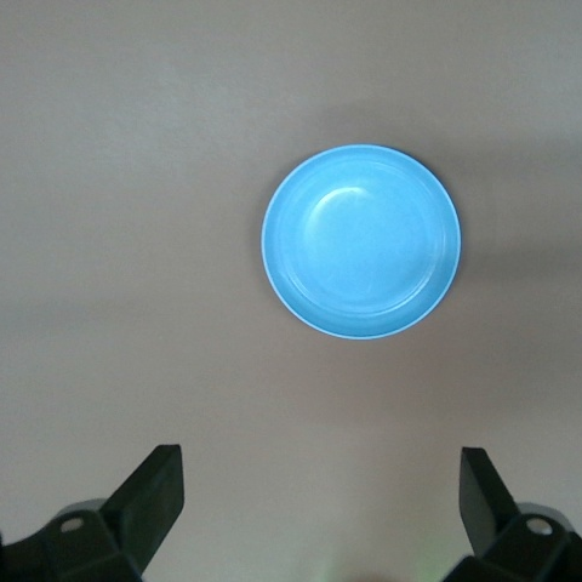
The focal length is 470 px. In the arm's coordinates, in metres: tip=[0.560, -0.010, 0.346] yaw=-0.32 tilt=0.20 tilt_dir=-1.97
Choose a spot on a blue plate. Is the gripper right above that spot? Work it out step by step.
Blue plate: pixel (361, 239)
Going straight down, the gripper lands at: (346, 261)
Error right in the picture ≈ 0.017 m
Error up in the picture ≈ 0.024 m
Picture right, in the arm's axes = (cos(yaw), sin(yaw)) = (cos(-0.32), sin(-0.32)) = (0.949, -0.315)
Picture up, in the arm's axes = (-sin(yaw), cos(yaw)) = (0.315, 0.949)
Move = error right × picture right + error up × picture up = 0.017 × (0.949, -0.315) + 0.024 × (0.315, 0.949) = (0.024, 0.017) m
Goal = tip + move = (0.560, -0.010) + (0.024, 0.017) = (0.584, 0.007) m
Distance to move = √(0.024² + 0.017²) = 0.029 m
Lined up (within 0.02 m)? 0.029 ≥ 0.02, so no
